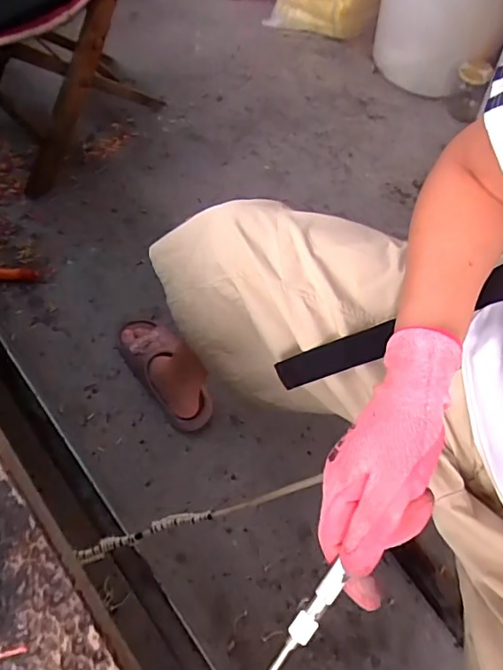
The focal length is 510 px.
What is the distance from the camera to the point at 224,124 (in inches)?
48.01

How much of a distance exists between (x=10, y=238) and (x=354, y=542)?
42.21 inches

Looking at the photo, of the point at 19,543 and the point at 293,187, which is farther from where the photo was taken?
the point at 293,187

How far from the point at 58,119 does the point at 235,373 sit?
765 millimetres

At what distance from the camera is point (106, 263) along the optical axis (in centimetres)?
108.2

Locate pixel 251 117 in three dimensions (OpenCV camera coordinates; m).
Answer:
(-0.001, -0.538, 1.221)

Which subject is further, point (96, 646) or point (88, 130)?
point (88, 130)

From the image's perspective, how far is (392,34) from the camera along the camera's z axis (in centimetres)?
112.3

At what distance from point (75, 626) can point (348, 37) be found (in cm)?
142.6

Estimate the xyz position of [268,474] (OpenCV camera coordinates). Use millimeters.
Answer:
(31, 246, 912)

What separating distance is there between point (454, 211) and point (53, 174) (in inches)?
40.59

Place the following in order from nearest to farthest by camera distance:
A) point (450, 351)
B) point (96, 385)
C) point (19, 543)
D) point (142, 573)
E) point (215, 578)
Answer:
point (450, 351), point (19, 543), point (142, 573), point (215, 578), point (96, 385)

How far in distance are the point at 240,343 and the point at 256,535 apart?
372mm

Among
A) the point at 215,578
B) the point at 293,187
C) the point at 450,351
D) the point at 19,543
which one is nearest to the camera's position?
the point at 450,351

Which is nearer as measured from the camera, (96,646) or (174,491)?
(96,646)

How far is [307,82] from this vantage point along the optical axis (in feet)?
4.153

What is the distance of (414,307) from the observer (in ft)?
1.124

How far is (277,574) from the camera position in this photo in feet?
2.742

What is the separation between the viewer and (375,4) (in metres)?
1.293

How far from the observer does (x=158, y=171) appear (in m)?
1.173

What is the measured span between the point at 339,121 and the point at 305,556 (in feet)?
3.246

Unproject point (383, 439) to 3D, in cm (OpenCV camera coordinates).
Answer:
(7.6, 6.0, 29.5)

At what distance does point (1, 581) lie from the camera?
0.342 meters
